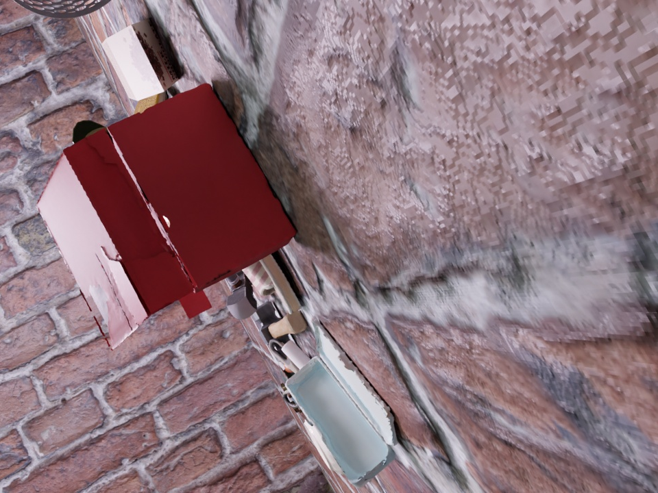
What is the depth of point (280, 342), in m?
1.106
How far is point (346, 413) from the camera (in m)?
0.771
